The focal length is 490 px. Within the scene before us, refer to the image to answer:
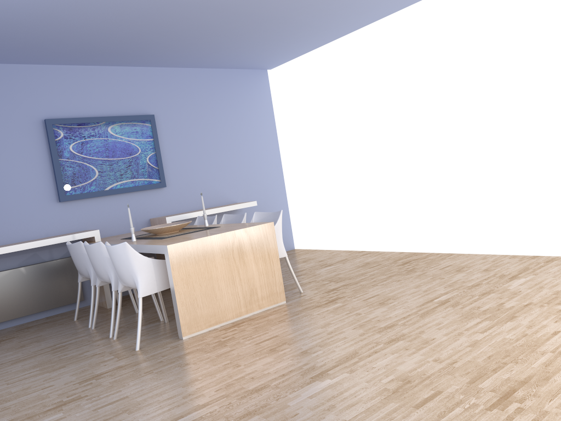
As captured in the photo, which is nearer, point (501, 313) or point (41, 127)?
point (501, 313)

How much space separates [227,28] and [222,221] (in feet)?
6.63

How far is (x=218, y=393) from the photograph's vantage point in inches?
102

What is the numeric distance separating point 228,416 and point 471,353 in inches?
51.8

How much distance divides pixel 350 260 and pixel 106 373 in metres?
3.29

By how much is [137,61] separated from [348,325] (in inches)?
160

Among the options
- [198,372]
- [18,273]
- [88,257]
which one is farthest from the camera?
[18,273]

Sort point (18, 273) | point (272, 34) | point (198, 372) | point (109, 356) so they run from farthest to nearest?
point (272, 34), point (18, 273), point (109, 356), point (198, 372)

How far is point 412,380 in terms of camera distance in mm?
2382

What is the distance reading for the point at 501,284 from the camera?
379 centimetres

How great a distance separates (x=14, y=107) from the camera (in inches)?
201

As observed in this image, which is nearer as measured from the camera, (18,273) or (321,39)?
(18,273)

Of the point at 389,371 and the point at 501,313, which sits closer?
the point at 389,371

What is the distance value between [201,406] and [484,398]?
1.34 metres

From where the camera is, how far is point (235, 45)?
5702mm

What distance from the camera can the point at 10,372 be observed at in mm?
3490

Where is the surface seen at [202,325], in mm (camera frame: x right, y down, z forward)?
(-599, 885, 3729)

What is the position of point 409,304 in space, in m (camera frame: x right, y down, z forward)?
(0.96, 0.70, 3.63)

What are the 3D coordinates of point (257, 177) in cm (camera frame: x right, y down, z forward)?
(-33, -47, 698)

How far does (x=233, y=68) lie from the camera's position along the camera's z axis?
22.2 feet

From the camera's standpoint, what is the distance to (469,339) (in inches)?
110

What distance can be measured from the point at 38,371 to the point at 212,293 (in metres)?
1.32

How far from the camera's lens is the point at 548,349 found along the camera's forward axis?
8.17ft
